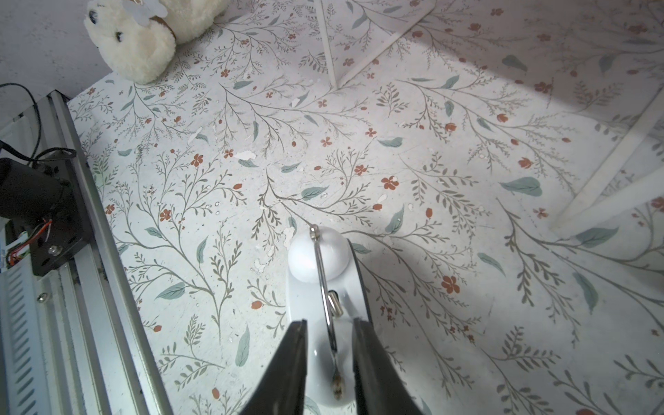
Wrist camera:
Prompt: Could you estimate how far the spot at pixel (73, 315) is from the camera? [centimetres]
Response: about 25.5 cm

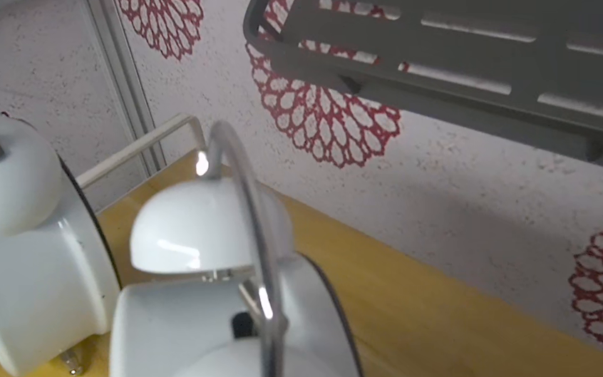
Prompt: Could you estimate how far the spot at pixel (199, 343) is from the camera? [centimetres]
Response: about 9.0 cm

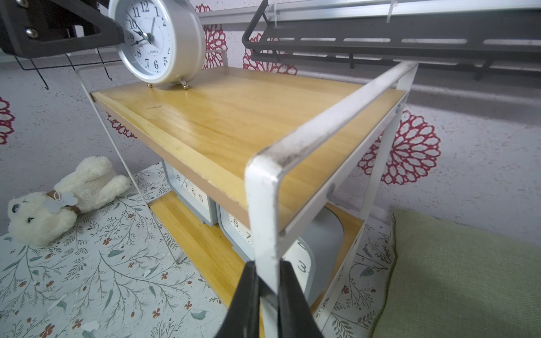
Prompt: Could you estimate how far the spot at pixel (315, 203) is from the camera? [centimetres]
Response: about 8.0 cm

